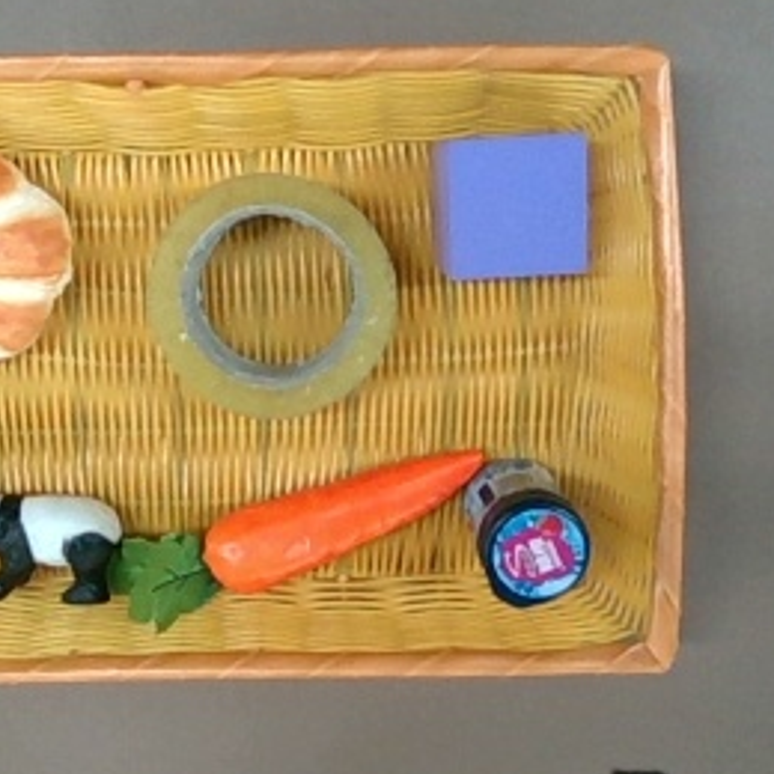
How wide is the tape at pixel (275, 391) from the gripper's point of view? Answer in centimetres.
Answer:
11.1 centimetres
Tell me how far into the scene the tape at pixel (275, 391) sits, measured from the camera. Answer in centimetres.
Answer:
Roughly 52.8 centimetres from the viewpoint.
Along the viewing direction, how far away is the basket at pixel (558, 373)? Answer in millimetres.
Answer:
575 millimetres or so.
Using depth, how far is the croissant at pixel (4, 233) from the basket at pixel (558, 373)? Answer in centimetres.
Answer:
That's roughly 27.2 centimetres.
